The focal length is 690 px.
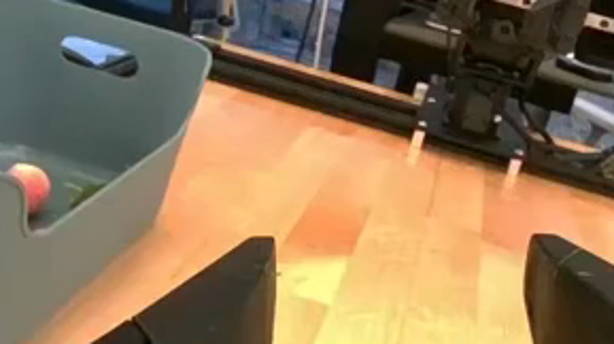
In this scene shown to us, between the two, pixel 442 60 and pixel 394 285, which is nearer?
pixel 394 285

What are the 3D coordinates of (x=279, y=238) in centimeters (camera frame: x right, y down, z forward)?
(-1.9, 4.7, 49.4)

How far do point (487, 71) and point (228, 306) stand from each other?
2.243ft

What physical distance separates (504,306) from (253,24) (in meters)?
2.602

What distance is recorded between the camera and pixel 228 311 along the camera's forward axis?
0.080 metres

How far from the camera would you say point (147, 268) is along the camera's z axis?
425 millimetres

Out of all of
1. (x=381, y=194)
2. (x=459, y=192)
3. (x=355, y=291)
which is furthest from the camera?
(x=459, y=192)

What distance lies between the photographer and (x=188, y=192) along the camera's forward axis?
52.9 cm

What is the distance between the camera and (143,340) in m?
0.072

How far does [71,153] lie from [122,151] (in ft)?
0.138

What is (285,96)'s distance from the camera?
786mm

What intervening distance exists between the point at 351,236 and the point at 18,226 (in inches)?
11.26

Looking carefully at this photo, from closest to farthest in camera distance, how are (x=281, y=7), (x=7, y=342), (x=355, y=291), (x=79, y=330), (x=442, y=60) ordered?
(x=7, y=342) → (x=79, y=330) → (x=355, y=291) → (x=442, y=60) → (x=281, y=7)

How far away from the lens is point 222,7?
2569mm

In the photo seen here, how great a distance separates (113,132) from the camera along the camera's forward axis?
0.497 meters

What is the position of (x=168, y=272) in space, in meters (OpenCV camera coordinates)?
(-0.084, 0.061, 0.425)

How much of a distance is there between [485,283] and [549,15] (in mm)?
203

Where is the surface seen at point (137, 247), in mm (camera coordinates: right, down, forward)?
(-108, 48, 445)

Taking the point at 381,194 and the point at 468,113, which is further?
the point at 468,113

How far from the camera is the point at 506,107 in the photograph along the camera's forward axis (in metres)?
0.823

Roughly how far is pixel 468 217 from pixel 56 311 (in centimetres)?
36.5

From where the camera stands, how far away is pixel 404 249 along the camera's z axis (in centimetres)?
52.1

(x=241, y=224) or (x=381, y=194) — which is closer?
(x=241, y=224)
